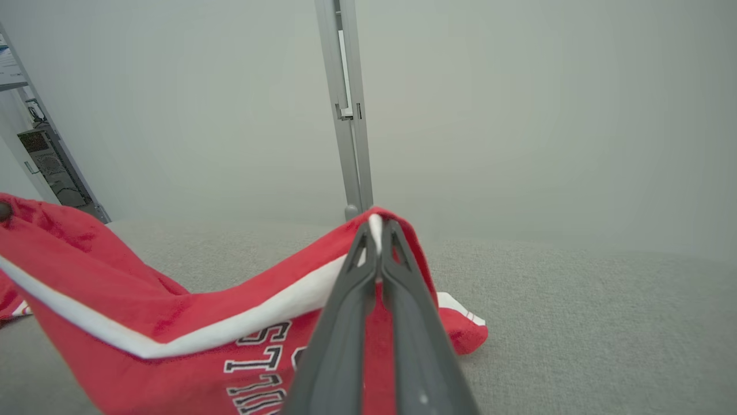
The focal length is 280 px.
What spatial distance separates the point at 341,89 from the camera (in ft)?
2.073

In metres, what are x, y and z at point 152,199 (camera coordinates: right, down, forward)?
(-0.734, -0.023, 0.946)

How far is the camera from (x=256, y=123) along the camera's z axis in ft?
2.361

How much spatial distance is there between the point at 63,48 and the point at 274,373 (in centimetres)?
114.6

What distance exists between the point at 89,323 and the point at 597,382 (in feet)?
1.092

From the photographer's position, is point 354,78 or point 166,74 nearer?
point 354,78

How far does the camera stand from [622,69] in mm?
489

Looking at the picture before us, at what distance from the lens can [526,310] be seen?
27.0 cm

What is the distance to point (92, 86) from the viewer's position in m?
0.779

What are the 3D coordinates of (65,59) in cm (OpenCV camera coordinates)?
(-86.6, -42.0, 75.6)

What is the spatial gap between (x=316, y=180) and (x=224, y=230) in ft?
1.089

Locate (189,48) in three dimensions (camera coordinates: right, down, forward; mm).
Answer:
(-433, -380, 665)

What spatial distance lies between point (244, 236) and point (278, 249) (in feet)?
0.266

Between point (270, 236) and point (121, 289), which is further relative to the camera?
point (270, 236)

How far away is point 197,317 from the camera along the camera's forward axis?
0.483 ft

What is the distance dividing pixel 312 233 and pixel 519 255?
0.286 m

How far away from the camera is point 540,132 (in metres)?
0.571

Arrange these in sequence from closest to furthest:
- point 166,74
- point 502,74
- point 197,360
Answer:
1. point 197,360
2. point 502,74
3. point 166,74

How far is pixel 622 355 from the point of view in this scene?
222 mm

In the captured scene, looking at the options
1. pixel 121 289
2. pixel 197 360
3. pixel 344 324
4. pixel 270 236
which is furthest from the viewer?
pixel 270 236

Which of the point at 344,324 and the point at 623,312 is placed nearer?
the point at 344,324

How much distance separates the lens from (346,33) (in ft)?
1.890

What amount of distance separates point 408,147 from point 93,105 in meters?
0.944
